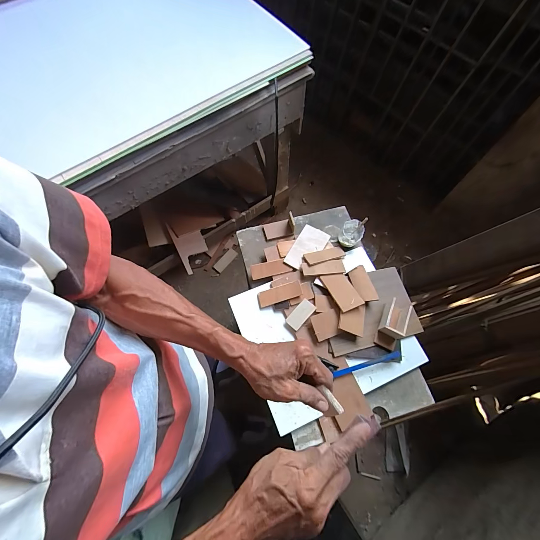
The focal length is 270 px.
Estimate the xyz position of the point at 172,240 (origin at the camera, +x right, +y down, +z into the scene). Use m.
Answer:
(-0.442, -0.136, 1.204)

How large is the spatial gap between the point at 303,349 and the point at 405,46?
1475 millimetres

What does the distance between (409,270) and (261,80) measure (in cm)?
77.3

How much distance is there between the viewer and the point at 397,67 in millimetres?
1242

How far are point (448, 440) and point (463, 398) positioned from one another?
309 mm

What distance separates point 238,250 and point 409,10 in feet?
4.098

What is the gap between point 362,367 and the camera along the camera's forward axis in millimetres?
625

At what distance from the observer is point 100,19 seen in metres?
0.987

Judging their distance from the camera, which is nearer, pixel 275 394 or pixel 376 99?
pixel 275 394

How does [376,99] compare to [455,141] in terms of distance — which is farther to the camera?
[376,99]

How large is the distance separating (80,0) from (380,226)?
1597mm

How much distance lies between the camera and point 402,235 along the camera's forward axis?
155.6cm

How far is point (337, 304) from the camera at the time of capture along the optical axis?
0.658m

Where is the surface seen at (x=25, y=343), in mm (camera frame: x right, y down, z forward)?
(-158, 48, 171)

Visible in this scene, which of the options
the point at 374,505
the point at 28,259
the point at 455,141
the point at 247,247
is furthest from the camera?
the point at 455,141

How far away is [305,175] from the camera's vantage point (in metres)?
1.606

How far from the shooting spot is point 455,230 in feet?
4.595

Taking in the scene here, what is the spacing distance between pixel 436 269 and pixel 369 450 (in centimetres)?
74.9

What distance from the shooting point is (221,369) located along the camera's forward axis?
1.131m

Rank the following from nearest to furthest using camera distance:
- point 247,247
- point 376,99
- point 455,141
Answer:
point 247,247 < point 455,141 < point 376,99

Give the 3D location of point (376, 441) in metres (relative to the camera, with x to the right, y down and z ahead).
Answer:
(0.436, 0.699, 1.081)

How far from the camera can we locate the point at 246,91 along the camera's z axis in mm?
770

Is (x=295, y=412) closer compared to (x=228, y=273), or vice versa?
(x=295, y=412)
